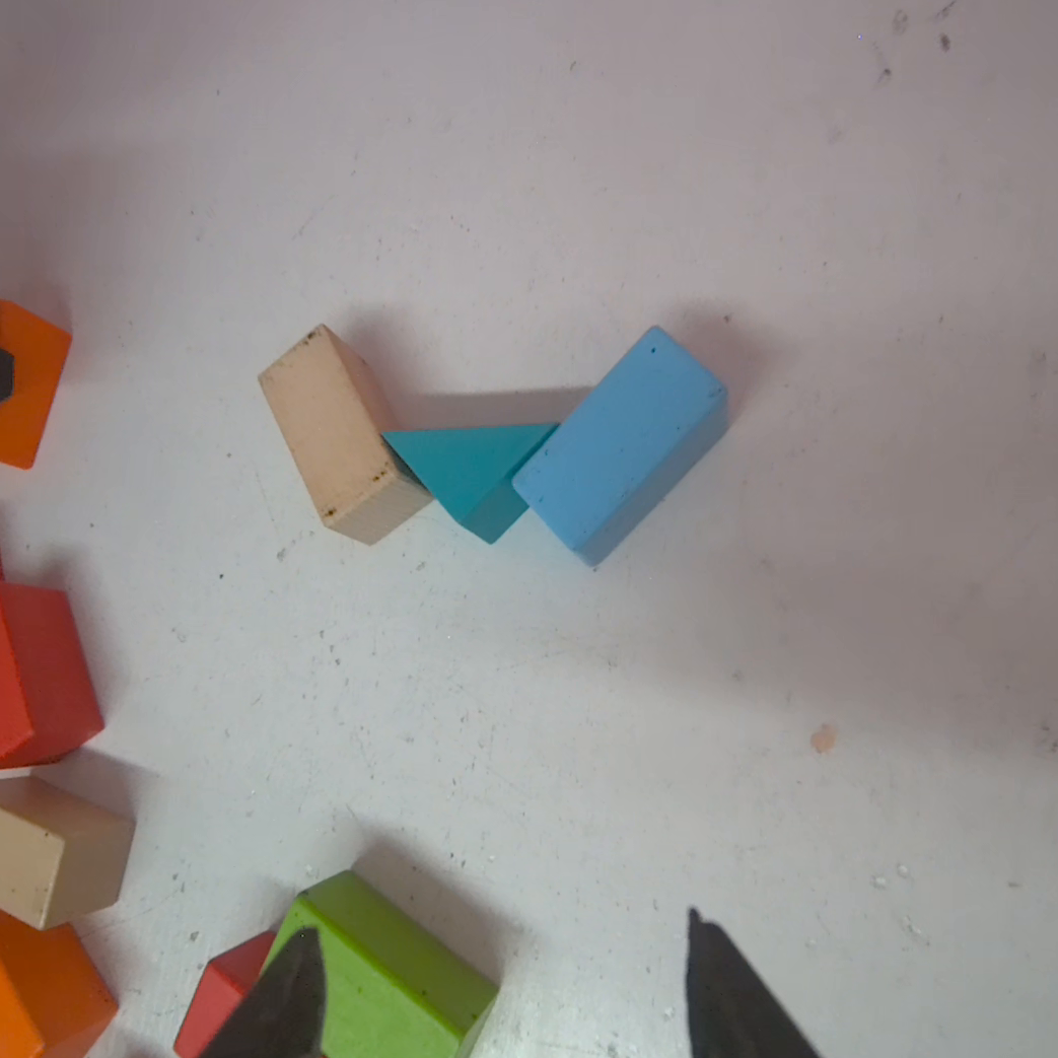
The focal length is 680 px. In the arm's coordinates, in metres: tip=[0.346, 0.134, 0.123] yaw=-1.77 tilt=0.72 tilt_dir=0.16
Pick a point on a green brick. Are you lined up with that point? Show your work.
Green brick: at (404, 999)
Where the gripper would land if lowered straight down: (632, 839)
Offset right in the picture ≈ -0.059 m
Offset up in the picture ≈ -0.038 m
Picture right, in the arm's axes = (cos(yaw), sin(yaw)) = (cos(-1.77), sin(-1.77)) = (-0.198, -0.980)
Picture up, in the arm's axes = (-sin(yaw), cos(yaw)) = (0.980, -0.198)
Move = offset right · picture right + offset up · picture up = -0.059 · (-0.198, -0.980) + (-0.038) · (0.980, -0.198) = (-0.026, 0.065) m
Target = tip + move = (0.346, 0.134) + (-0.026, 0.065) = (0.320, 0.199) m
Distance to move = √((-0.026)² + 0.065²) = 0.070 m
Lined up (within 0.02 m)? 0.070 ≥ 0.02, so no
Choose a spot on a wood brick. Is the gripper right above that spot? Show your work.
Wood brick: at (343, 431)
Where the gripper would land if lowered straight down: (632, 839)
Offset right in the picture ≈ -0.083 m
Offset up in the picture ≈ 0.114 m
Picture right, in the arm's axes = (cos(yaw), sin(yaw)) = (cos(-1.77), sin(-1.77)) = (-0.198, -0.980)
Picture up, in the arm's axes = (-sin(yaw), cos(yaw)) = (0.980, -0.198)
Move = offset right · picture right + offset up · picture up = -0.083 · (-0.198, -0.980) + 0.114 · (0.980, -0.198) = (0.128, 0.059) m
Target = tip + move = (0.346, 0.134) + (0.128, 0.059) = (0.474, 0.193) m
Distance to move = √(0.128² + 0.059²) = 0.141 m
Lined up (within 0.02 m)? 0.141 ≥ 0.02, so no
